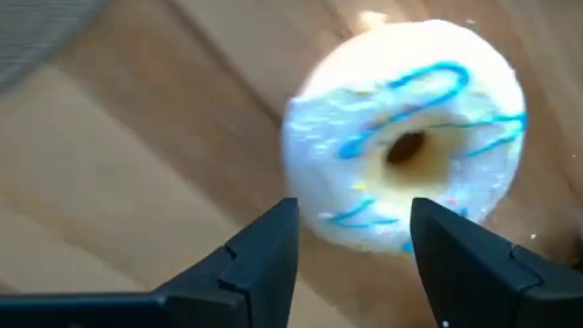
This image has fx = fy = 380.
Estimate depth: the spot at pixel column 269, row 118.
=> 13.8 cm
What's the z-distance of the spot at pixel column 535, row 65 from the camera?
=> 13.0 cm
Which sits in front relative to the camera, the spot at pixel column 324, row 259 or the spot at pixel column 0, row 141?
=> the spot at pixel column 0, row 141
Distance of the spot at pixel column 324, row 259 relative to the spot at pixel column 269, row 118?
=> 7.3 cm
